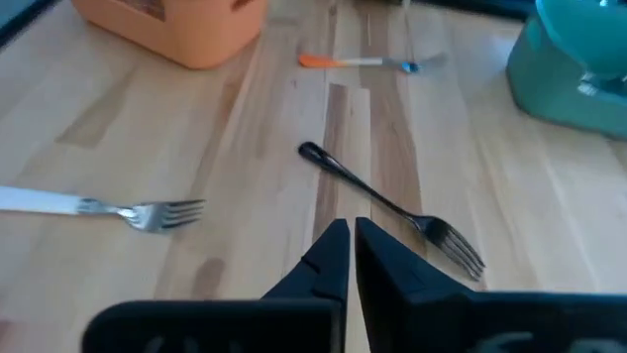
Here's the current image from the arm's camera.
Report the depth value at the spot at pixel 178,151. (in cm) Answer: 27.0 cm
Distance from the spot at pixel 61,167 to the spot at pixel 603,113 (cm)? Answer: 50.1 cm
How far apart, point to point, are the spot at pixel 270,100 and the spot at pixel 178,151 (cm)? Answer: 10.1 cm
